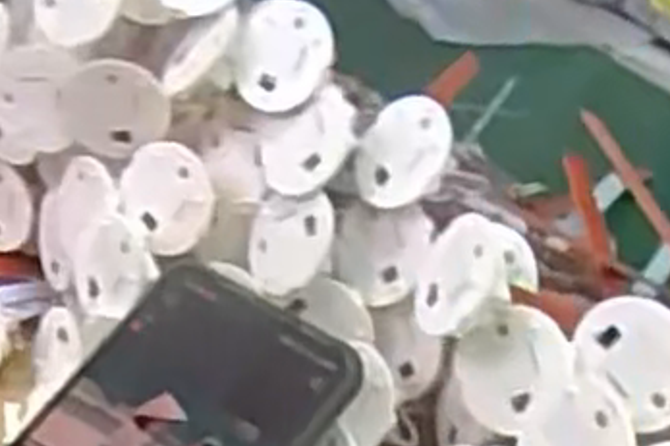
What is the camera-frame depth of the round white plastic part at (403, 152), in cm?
44.8
